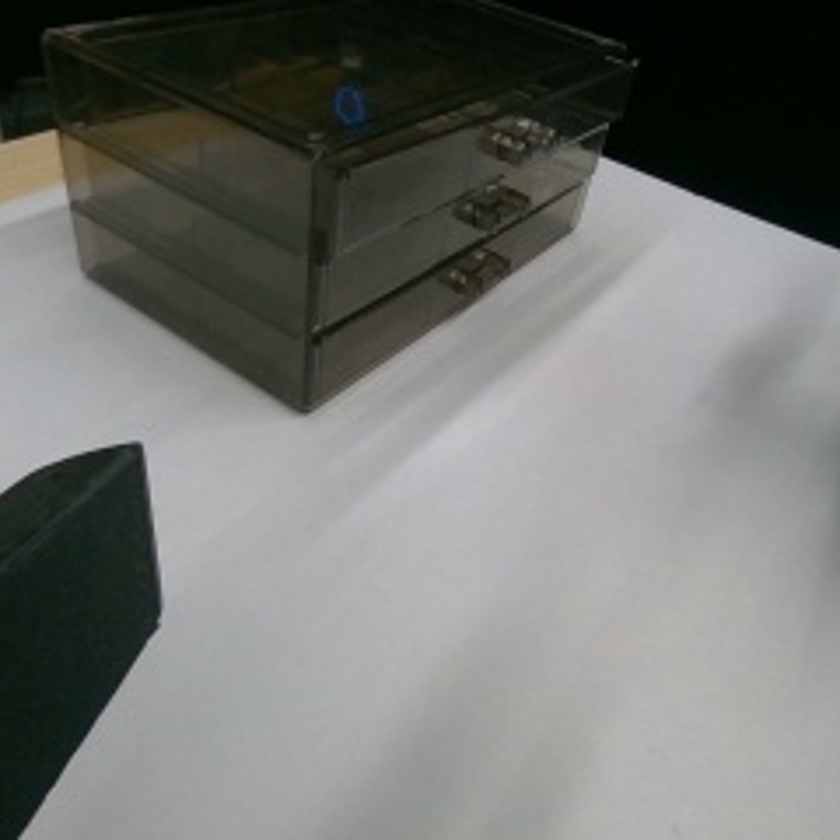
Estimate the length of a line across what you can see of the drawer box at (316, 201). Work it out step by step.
True size ~ 25.3 cm
Opposite edges: (75, 234), (595, 164)
Size in pixels = sqrt((595 - 75)**2 + (234 - 164)**2) = 525 px
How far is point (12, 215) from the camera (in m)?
0.357
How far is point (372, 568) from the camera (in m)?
0.249
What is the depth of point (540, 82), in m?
0.319
